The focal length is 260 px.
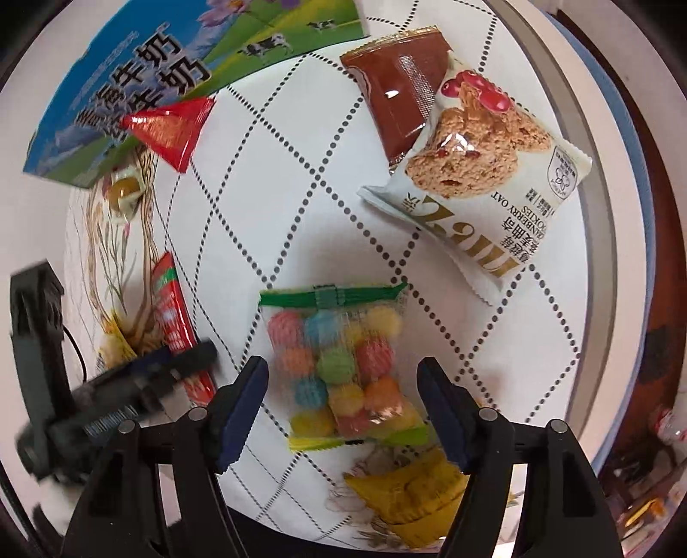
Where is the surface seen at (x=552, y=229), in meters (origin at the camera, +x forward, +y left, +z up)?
(0.092, -0.099, 0.028)

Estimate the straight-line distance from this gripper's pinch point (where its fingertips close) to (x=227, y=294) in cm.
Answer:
7.7

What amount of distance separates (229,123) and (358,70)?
0.295 ft

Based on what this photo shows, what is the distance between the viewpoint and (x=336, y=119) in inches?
4.68

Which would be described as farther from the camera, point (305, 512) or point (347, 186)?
point (305, 512)

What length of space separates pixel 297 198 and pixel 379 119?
5.9 cm

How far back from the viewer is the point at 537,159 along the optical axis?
8.4 cm

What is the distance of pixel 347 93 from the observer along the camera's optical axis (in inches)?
4.58

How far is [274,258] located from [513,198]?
0.12 meters

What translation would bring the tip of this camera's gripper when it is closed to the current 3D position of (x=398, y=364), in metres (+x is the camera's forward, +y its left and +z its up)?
(-0.006, -0.027, 0.001)

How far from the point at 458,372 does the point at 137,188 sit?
0.29 meters

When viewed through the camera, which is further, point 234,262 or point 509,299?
point 234,262

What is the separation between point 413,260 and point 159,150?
0.633 feet

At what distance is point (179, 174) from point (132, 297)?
131 millimetres

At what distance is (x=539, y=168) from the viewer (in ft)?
0.28

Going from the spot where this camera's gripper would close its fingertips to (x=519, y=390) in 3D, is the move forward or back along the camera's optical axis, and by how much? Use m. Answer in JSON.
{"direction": "back", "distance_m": 0.026}

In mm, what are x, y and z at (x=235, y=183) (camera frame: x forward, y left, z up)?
(137, 62, 63)

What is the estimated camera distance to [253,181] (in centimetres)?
13.4

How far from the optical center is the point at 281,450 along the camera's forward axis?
14.7cm

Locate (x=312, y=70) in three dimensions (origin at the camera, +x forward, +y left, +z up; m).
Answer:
(0.122, 0.018, 0.137)

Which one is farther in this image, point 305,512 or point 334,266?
point 305,512

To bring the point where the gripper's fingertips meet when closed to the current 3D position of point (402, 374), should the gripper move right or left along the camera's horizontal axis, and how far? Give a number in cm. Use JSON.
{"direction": "right", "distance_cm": 2.9}

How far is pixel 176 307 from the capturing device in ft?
0.54

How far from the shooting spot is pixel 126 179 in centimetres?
17.9

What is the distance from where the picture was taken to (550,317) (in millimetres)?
97
